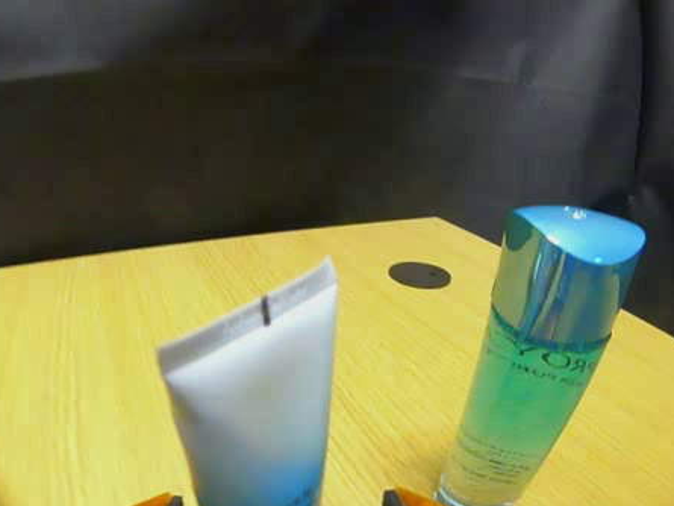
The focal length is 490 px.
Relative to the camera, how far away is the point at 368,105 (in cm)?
48.0

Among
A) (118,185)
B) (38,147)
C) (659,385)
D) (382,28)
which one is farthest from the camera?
(382,28)

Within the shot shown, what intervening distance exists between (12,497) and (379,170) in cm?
46.9

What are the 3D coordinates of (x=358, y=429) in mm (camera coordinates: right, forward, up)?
(12, 225, -98)

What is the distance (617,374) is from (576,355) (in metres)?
0.260

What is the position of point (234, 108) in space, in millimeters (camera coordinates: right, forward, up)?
(-91, 419, 152)

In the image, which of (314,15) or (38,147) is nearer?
(38,147)

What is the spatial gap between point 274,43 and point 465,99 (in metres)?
0.234

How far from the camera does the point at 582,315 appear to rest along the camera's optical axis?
0.113 metres

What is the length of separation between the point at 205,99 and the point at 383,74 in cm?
18.7

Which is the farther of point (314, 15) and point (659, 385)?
point (314, 15)

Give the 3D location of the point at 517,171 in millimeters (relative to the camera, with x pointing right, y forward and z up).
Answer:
(217, 550, 113)

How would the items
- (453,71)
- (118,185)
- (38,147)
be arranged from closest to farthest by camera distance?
(38,147) < (118,185) < (453,71)

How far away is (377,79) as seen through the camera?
1.547 ft

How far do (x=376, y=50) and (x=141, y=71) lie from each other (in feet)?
0.761

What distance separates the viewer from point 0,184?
1.121 ft

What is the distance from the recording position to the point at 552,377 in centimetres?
12.5

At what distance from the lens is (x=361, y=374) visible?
0.882ft

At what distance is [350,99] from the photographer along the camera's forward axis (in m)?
0.468

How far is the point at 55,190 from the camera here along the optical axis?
0.371m

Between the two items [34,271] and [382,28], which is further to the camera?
[382,28]

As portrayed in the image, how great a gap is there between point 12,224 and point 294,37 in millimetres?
322

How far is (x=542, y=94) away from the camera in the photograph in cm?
51.9
